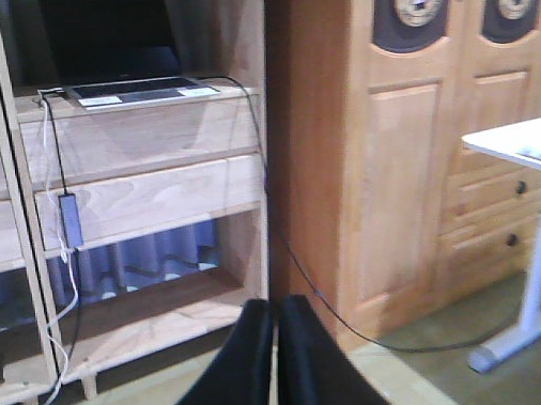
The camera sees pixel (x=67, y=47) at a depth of 4.1 feet.
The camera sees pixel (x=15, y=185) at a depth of 3.6 feet.
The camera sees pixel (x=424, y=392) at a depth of 4.6 feet.
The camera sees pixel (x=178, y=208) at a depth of 4.3 feet.
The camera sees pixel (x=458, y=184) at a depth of 5.3 feet.
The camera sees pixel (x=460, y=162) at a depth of 5.2 feet.
